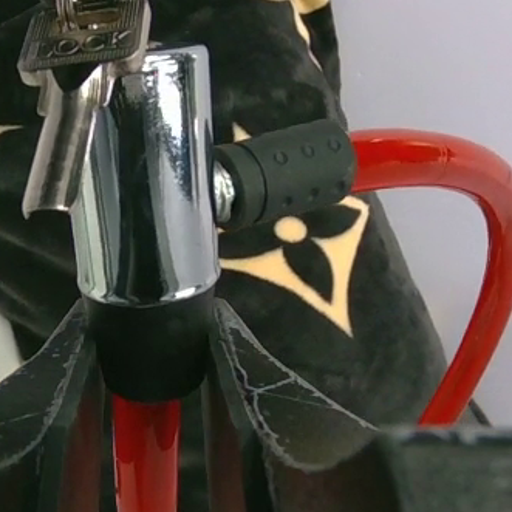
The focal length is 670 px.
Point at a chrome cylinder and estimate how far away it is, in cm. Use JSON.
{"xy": [139, 212], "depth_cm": 10.9}
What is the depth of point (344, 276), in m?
0.467
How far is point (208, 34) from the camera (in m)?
0.459
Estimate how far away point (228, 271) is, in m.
0.445
